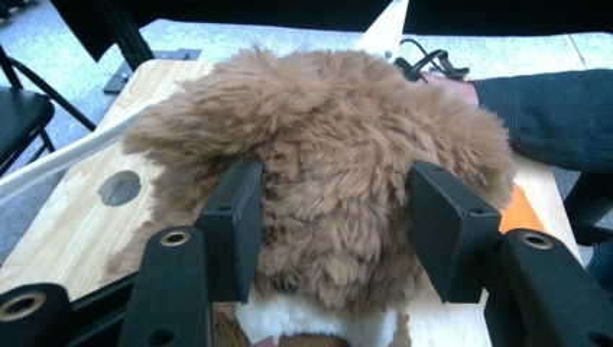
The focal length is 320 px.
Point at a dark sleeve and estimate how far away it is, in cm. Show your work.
Position in the image: (553, 107)
Endpoints: (542, 74), (542, 161)
Size in the image = 161 - 74 = 87 px
True size: about 9.5 cm
Distance = focal length * true size / size in the image = 320 * 9.5 / 87 = 34.9 cm
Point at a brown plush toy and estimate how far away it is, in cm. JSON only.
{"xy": [323, 112], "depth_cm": 10.4}
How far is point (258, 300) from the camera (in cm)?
11.7
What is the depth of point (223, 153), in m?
0.102
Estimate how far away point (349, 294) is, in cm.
9.7
